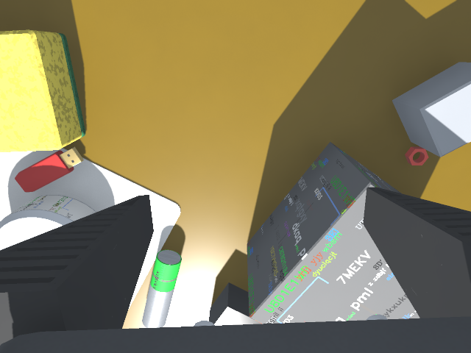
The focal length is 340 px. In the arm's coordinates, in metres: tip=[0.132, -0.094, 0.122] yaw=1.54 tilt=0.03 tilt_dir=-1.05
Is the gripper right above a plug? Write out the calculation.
Plug: pixel (48, 170)
Spot straight below the gripper: (250, 143)
Gap right in the picture ≈ -0.154 m
Gap up in the picture ≈ -0.015 m
Picture right, in the arm's axes = (cos(yaw), sin(yaw)) = (cos(1.54), sin(1.54)) = (0.031, 1.000)
Picture up, in the arm's axes = (-sin(yaw), cos(yaw)) = (-1.000, 0.031)
Move = gap right × picture right + gap up × picture up = -0.154 × (0.031, 1.000) + (-0.015) × (-1.000, 0.031) = (0.010, -0.154) m
New position = tip + move = (0.132, -0.094) + (0.010, -0.154) = (0.142, -0.248) m
Distance to move = √(0.010² + (-0.154)²) = 0.154 m
Lined up (within 0.02 m)? 0.154 ≥ 0.02, so no
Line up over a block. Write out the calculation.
Block: pixel (438, 110)
Spot straight below the gripper: (250, 143)
Gap right in the picture ≈ 0.113 m
Gap up in the picture ≈ 0.028 m
Picture right, in the arm's axes = (cos(yaw), sin(yaw)) = (cos(1.54), sin(1.54)) = (0.031, 1.000)
Picture up, in the arm's axes = (-sin(yaw), cos(yaw)) = (-1.000, 0.031)
Move = gap right × picture right + gap up × picture up = 0.113 × (0.031, 1.000) + 0.028 × (-1.000, 0.031) = (-0.024, 0.114) m
New position = tip + move = (0.132, -0.094) + (-0.024, 0.114) = (0.108, 0.020) m
Distance to move = √((-0.024)² + 0.114²) = 0.116 m
Lined up before moving (within 0.02 m)? 0.116 ≥ 0.02, so no
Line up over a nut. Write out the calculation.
Nut: pixel (421, 157)
Spot straight below the gripper: (250, 143)
Gap right in the picture ≈ 0.129 m
Gap up in the picture ≈ -0.014 m
Picture right, in the arm's axes = (cos(yaw), sin(yaw)) = (cos(1.54), sin(1.54)) = (0.031, 1.000)
Picture up, in the arm's axes = (-sin(yaw), cos(yaw)) = (-1.000, 0.031)
Move = gap right × picture right + gap up × picture up = 0.129 × (0.031, 1.000) + (-0.014) × (-1.000, 0.031) = (0.018, 0.129) m
New position = tip + move = (0.132, -0.094) + (0.018, 0.129) = (0.150, 0.035) m
Distance to move = √(0.018² + 0.129²) = 0.130 m
Lined up before moving (within 0.02 m)? 0.130 ≥ 0.02, so no
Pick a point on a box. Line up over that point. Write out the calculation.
Box: pixel (323, 251)
Spot straight below the gripper: (250, 143)
Gap right in the picture ≈ 0.038 m
Gap up in the picture ≈ -0.042 m
Picture right, in the arm's axes = (cos(yaw), sin(yaw)) = (cos(1.54), sin(1.54)) = (0.031, 1.000)
Picture up, in the arm's axes = (-sin(yaw), cos(yaw)) = (-1.000, 0.031)
Move = gap right × picture right + gap up × picture up = 0.038 × (0.031, 1.000) + (-0.042) × (-1.000, 0.031) = (0.043, 0.037) m
New position = tip + move = (0.132, -0.094) + (0.043, 0.037) = (0.175, -0.057) m
Distance to move = √(0.043² + 0.037²) = 0.057 m
Lined up before moving (within 0.02 m)? 0.057 ≥ 0.02, so no
